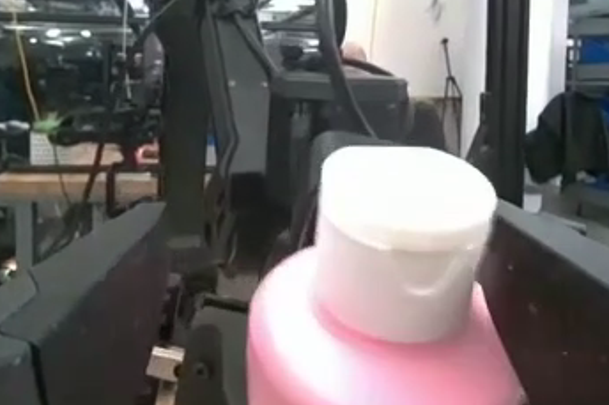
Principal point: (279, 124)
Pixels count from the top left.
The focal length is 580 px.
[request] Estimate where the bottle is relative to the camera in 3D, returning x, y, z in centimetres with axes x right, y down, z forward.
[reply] (1.5, 3.7, 8.8)
